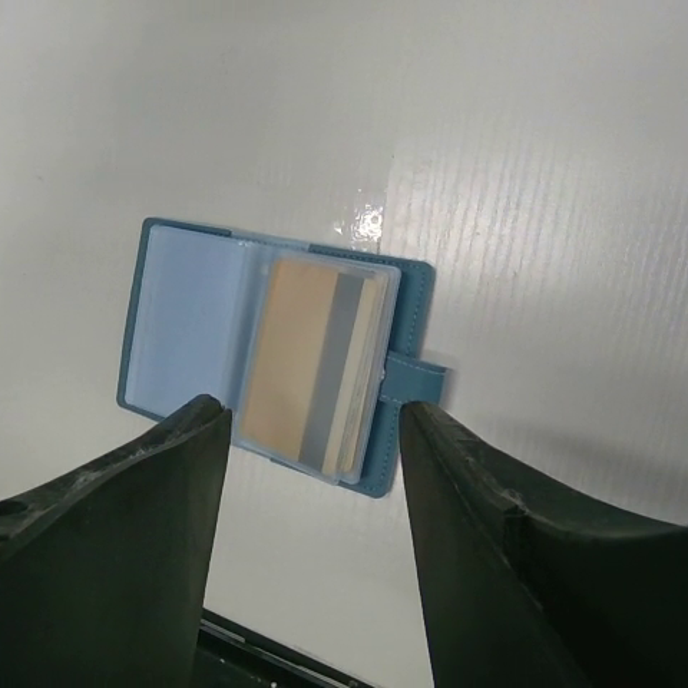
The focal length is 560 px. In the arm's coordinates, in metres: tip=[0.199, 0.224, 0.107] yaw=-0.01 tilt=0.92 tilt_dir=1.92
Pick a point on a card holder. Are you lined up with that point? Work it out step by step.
Card holder: pixel (298, 333)
Spot straight below the gripper: (410, 379)
Error right in the picture ≈ -0.052 m
Error up in the picture ≈ 0.019 m
Picture right, in the arm's axes = (cos(yaw), sin(yaw)) = (cos(-0.01), sin(-0.01)) = (1.000, -0.010)
Picture up, in the arm's axes = (-sin(yaw), cos(yaw)) = (0.010, 1.000)
Move = error right · picture right + error up · picture up = -0.052 · (1.000, -0.010) + 0.019 · (0.010, 1.000) = (-0.052, 0.020) m
Target = tip + move = (0.199, 0.224) + (-0.052, 0.020) = (0.147, 0.244) m
Length of the move = √((-0.052)² + 0.020²) = 0.056 m
Lined up (within 0.02 m)? 0.056 ≥ 0.02, so no
